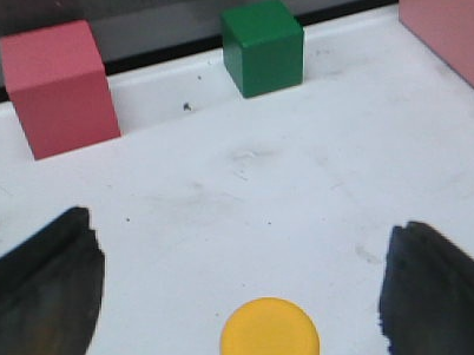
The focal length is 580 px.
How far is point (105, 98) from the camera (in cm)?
38.2
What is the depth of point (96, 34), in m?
0.43
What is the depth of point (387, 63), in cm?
46.5
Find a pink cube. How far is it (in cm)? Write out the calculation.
Pixel: (54, 72)
Edges: (42, 29), (73, 149)
Apparent size = sqrt((73 - 42)^2 + (149 - 29)^2) = 124 px
True size: about 8.5 cm
Depth = focal length * true size / apparent size = 580 * 8.5 / 124 = 39.8 cm
